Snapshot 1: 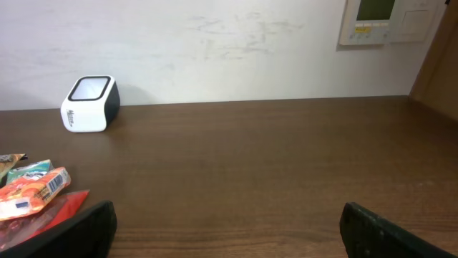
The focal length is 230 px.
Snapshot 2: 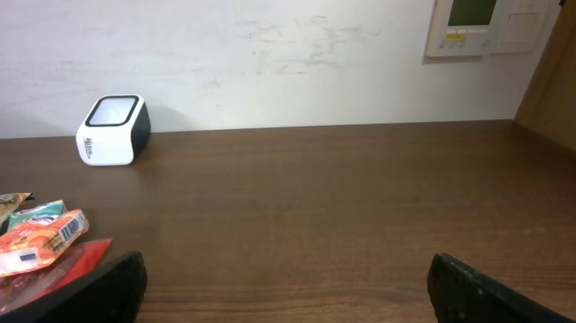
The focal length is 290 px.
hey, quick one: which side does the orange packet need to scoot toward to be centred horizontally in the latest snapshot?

Right.

